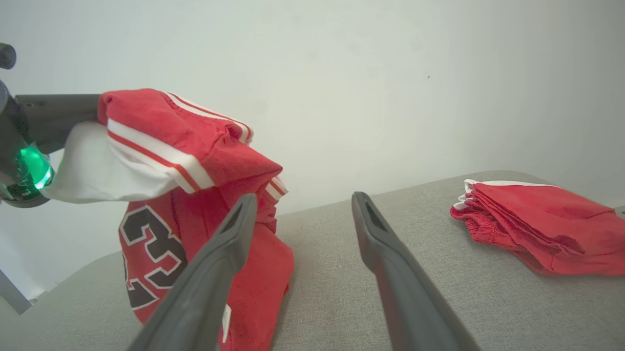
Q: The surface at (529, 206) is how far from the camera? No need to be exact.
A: 269 millimeters.
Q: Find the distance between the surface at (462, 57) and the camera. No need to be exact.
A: 535 millimeters.
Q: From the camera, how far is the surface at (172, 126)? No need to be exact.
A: 150 millimeters.
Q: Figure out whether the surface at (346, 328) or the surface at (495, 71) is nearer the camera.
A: The surface at (346, 328).
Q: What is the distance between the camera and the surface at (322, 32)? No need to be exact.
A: 535 millimeters.
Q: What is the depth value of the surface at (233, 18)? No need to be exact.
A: 533 millimeters.
